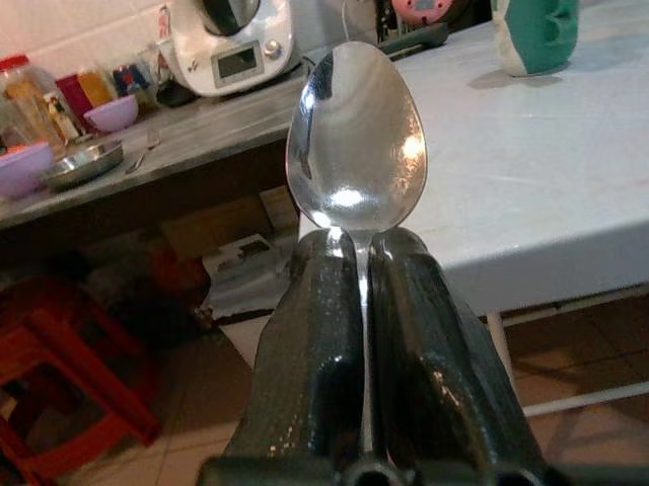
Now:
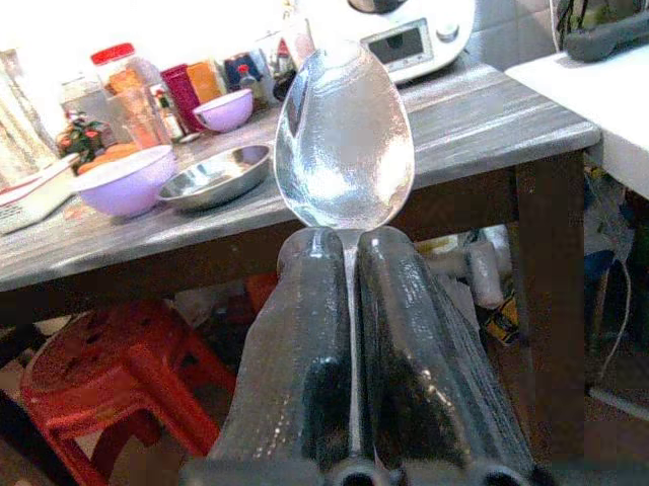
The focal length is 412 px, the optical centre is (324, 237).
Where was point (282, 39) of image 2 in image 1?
[160, 53]
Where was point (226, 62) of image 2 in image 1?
[114, 72]
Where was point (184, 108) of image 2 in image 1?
[78, 112]
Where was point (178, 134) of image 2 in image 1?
[75, 135]
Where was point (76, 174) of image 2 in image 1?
out of view
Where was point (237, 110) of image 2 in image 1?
[123, 113]
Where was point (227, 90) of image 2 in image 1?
[118, 96]
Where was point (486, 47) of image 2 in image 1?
hidden
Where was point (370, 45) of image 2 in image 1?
[219, 61]
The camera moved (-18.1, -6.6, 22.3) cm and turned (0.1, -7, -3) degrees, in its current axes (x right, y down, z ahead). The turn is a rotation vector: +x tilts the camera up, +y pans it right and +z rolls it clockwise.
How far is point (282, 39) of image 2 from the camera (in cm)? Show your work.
Match in image 1: (160, 53)
Lens distortion: small
With the camera's turn undone = (160, 53) rotated by (-0.1, 7, 3) degrees = (225, 54)
Disparity in x = 225 - 282 = -57 px
Pixels from centre = 225 - 324 = -99 px
Depth = (focal length * move right - pixels from centre * move ahead) / disparity = (412 * (-18.1) - (-99) * 22.3) / (-57) = (-7457.2 - (-2207.7)) / (-57) = -5249.5 / (-57) = 92.1 cm
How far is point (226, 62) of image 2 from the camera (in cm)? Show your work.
Match in image 1: (114, 72)
Lens distortion: small
With the camera's turn undone = (114, 72) rotated by (-0.1, 7, 3) degrees = (182, 72)
Disparity in x = 182 - 226 = -44 px
Pixels from centre = 182 - 324 = -142 px
Depth = (focal length * move right - pixels from centre * move ahead) / disparity = (412 * (-18.1) - (-142) * 22.3) / (-44) = (-7457.2 - (-3166.6)) / (-44) = -4290.6 / (-44) = 97.5 cm
